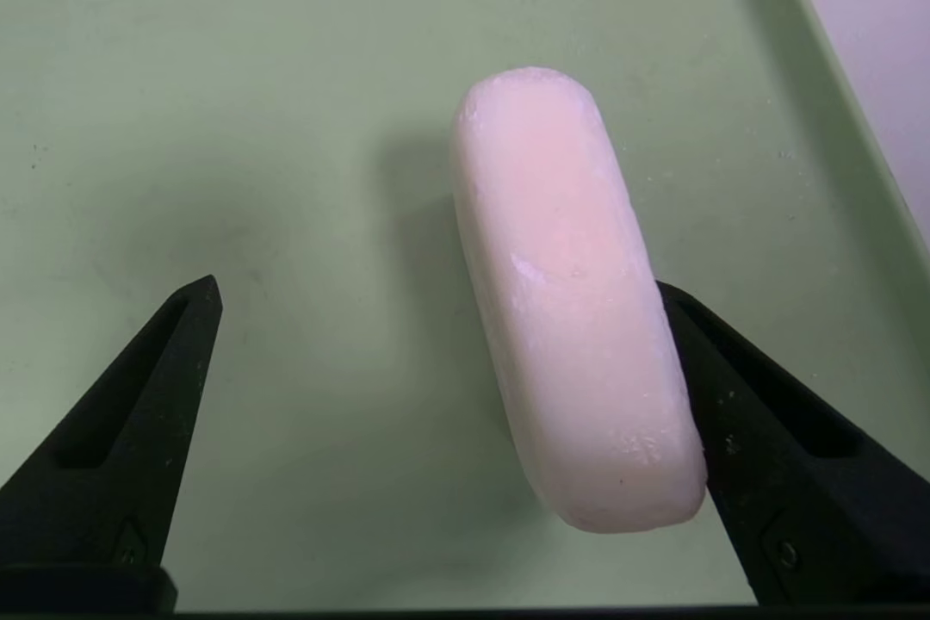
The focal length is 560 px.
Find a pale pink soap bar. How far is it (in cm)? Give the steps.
Position in the image: (590, 380)
Edge pixels: (506, 73), (632, 530)
Size in pixels = √((632 - 506)² + (530 - 73)²) = 474 px
Physical size ≈ 8.4 cm
Depth = focal length · physical size / size in pixels = 560 · 8.4 / 474 = 9.9 cm
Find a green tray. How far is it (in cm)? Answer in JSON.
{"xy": [100, 151], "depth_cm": 17.2}
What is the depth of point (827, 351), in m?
0.15
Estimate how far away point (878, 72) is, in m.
0.16
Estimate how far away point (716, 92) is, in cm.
15.8
